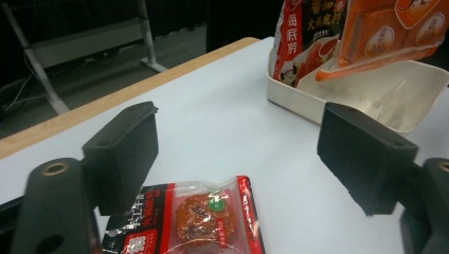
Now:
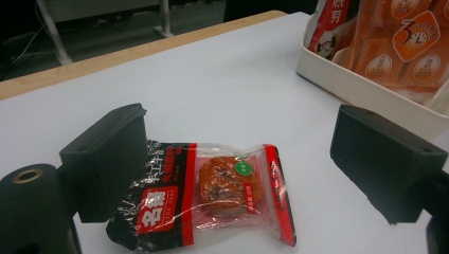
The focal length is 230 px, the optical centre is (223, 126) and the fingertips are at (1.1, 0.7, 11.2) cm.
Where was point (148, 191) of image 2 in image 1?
[129, 237]
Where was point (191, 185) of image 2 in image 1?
[168, 227]
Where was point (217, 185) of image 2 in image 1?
[192, 224]
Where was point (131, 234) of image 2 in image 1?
out of view
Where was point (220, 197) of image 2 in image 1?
[195, 235]
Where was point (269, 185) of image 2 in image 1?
[242, 217]
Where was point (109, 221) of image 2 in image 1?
out of view
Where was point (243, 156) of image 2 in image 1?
[216, 191]
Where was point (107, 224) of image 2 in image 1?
out of view
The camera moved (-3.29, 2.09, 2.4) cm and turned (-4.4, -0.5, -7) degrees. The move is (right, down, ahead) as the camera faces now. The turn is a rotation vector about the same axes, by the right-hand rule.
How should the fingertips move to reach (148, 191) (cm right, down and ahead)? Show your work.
Match in image 1: (129, 237)
Lens distortion: small
With the camera's turn undone = (129, 237) rotated by (4.4, 0.5, 7) degrees = (123, 204)
Shift in x = 123 − 148 = -25 px
Pixels from centre = 123 − 223 = -100 px
Depth = (focal length × move right − pixels from centre × move ahead) ÷ shift = (230 × (-3.29) − (-100) × 2.4) ÷ (-25) = (-756.7 − (-240)) ÷ (-25) = -516.7 ÷ (-25) = 20.7 cm
Right of the camera = (x − centre x) × depth ÷ focal length = (148 − 223) × 20.7 ÷ 230 = -6.8 cm
Down from the camera = (y − centre y) × depth ÷ focal length = (191 − 126) × 20.7 ÷ 230 = 5.8 cm
Offset = (right, down, depth) − fingertips = (-6.8, 5.8, 20.7) − (1.1, 0.7, 11.2) = (-7.9, 5.1, 9.5) cm
Between the fingers? no
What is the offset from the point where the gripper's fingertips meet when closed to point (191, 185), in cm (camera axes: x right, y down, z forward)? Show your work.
Match in image 1: (168, 227)
Lens distortion: small
With the camera's turn undone = (168, 227) rotated by (4.4, 0.5, 7) degrees = (161, 199)
Shift in x = 161 − 191 = -30 px
Pixels from centre = 161 − 223 = -62 px
Depth = (focal length × move right − pixels from centre × move ahead) ÷ shift = (230 × (-3.29) − (-62) × 2.4) ÷ (-30) = (-756.7 − (-148.8)) ÷ (-30) = -607.9 ÷ (-30) = 20.3 cm
Right of the camera = (x − centre x) × depth ÷ focal length = (191 − 223) × 20.3 ÷ 230 = -2.8 cm
Down from the camera = (y − centre y) × depth ÷ focal length = (185 − 126) × 20.3 ÷ 230 = 5.2 cm
Offset = (right, down, depth) − fingertips = (-2.8, 5.2, 20.3) − (1.1, 0.7, 11.2) = (-3.9, 4.5, 9.1) cm
Between the fingers? no
